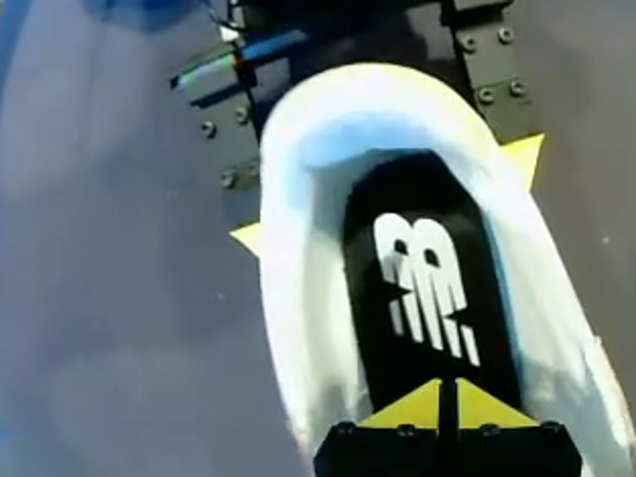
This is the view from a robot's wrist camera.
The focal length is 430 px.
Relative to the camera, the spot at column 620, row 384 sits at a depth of 15.6 centimetres.
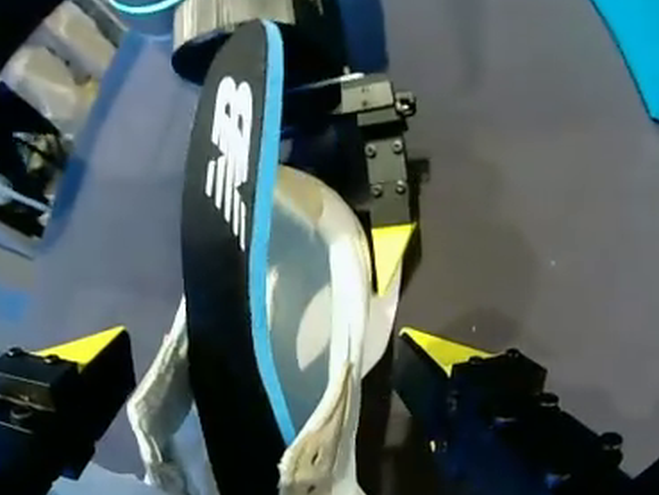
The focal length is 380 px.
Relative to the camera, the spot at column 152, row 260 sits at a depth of 29.9 centimetres.
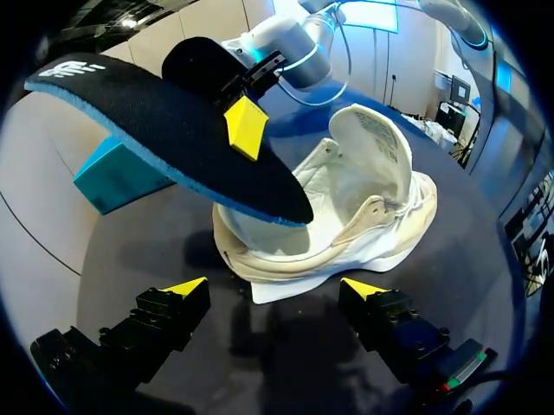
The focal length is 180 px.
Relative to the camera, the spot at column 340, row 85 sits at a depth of 64.7 centimetres.
